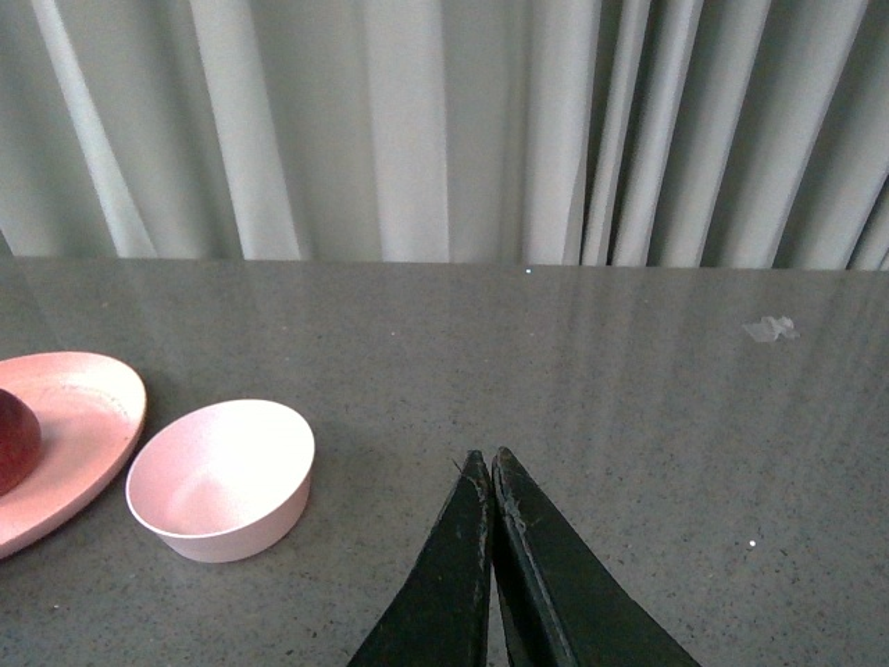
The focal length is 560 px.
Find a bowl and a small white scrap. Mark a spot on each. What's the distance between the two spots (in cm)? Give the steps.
Bowl: at (217, 485), depth ≈ 40.2 cm
Small white scrap: at (767, 330), depth ≈ 58.7 cm
Difference in the image plane ≈ 52.4 cm
Depth difference = 58.7 - 40.2 = 18.5 cm
Straight-line distance = √(difference in the image plane² + depth difference²) = √(52.4² + 18.5²) = 55.6 cm
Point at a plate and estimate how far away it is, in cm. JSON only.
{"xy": [85, 396], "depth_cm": 48.9}
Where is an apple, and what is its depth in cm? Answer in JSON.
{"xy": [20, 427], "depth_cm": 39.9}
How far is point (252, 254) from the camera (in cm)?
74.2
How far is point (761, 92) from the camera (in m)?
0.595
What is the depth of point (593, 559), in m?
0.072
